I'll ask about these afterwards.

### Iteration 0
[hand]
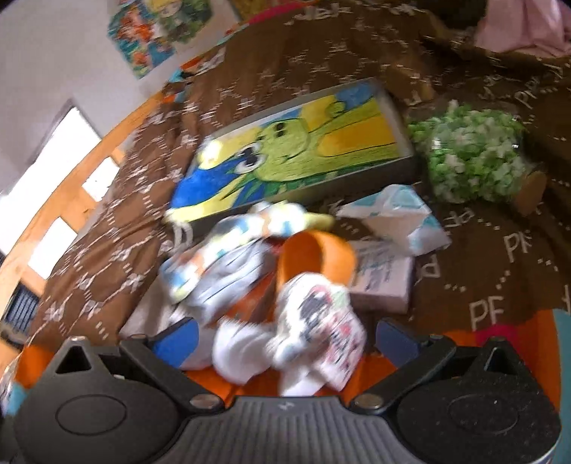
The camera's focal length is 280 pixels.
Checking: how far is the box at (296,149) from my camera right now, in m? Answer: 0.45

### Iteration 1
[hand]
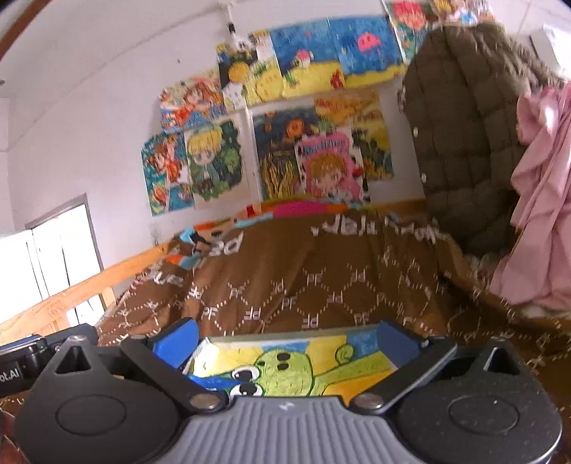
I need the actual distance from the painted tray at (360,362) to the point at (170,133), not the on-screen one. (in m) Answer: 1.22
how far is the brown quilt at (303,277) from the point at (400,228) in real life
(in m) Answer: 0.28
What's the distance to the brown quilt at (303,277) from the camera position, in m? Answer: 0.61

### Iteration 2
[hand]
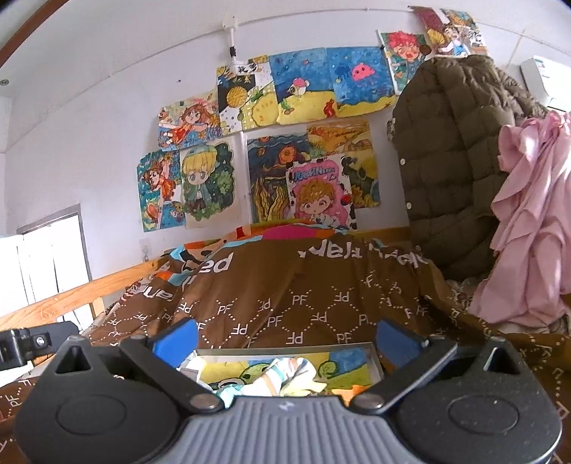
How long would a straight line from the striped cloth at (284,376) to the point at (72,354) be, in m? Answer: 0.37
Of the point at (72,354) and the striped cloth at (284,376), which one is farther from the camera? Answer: striped cloth at (284,376)
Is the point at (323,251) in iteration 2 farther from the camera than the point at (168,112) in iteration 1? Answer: no
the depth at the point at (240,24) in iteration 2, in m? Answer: 1.13
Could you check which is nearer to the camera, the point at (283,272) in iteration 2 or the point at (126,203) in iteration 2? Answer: point at (283,272) in iteration 2
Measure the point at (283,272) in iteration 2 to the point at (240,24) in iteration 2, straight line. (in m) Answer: 1.26
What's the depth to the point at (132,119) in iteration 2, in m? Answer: 1.25
